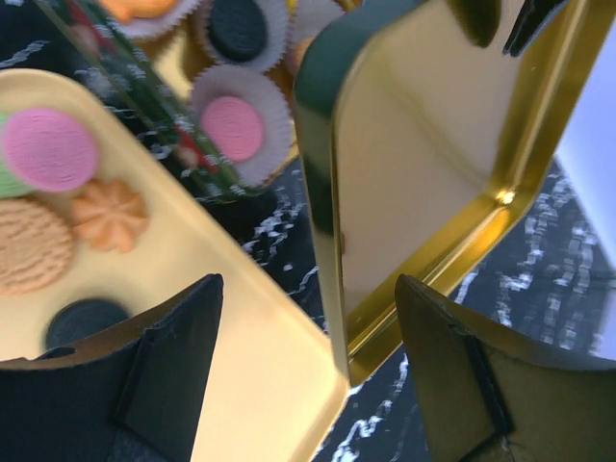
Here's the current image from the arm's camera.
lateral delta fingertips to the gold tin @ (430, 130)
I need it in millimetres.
51mm right
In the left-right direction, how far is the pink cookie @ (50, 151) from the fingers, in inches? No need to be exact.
5in left
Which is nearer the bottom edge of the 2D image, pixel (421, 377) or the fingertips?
pixel (421, 377)
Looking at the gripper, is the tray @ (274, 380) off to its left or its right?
left
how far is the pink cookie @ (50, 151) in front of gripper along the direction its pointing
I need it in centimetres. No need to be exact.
8cm
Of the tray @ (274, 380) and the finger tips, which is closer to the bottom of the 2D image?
the tray @ (274, 380)
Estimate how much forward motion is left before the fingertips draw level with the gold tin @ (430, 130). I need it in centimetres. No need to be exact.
5cm
